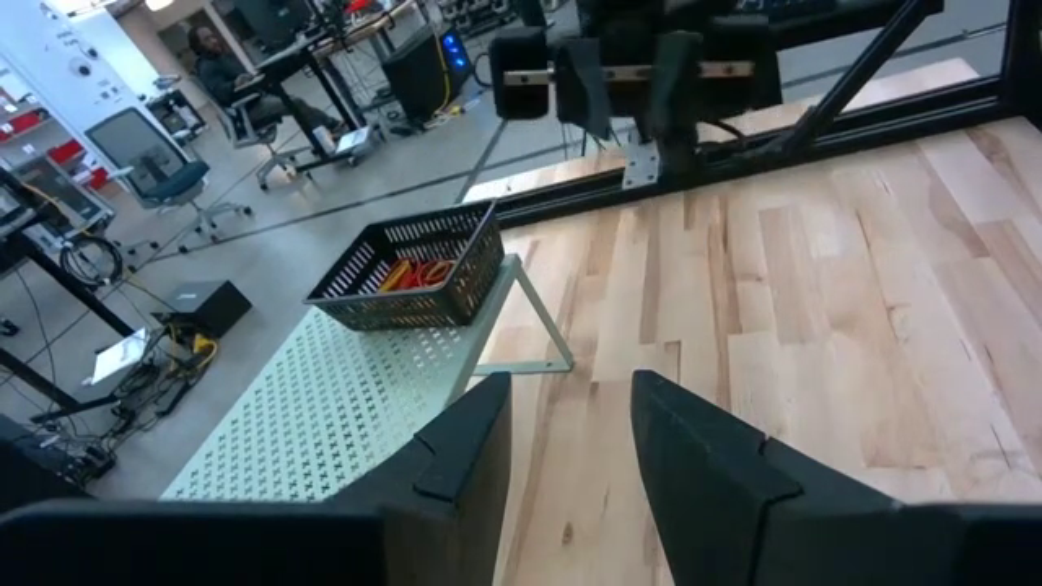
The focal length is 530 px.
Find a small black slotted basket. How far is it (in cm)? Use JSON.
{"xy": [453, 233], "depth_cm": 47.6}
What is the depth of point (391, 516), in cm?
3.6
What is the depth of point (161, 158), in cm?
453.5
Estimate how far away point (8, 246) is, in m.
2.793
